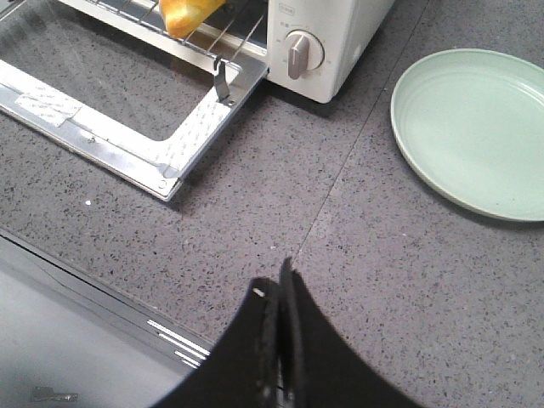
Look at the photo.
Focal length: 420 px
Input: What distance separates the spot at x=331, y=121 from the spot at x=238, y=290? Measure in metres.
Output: approximately 0.193 metres
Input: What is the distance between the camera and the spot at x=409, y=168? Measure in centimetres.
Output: approximately 39.2 centimetres
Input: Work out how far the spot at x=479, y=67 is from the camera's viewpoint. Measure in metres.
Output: approximately 0.442 metres
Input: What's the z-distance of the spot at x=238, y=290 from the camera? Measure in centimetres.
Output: approximately 32.5 centimetres
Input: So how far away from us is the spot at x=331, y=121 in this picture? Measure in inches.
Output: approximately 16.4 inches
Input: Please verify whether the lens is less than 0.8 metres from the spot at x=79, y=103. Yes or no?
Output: yes
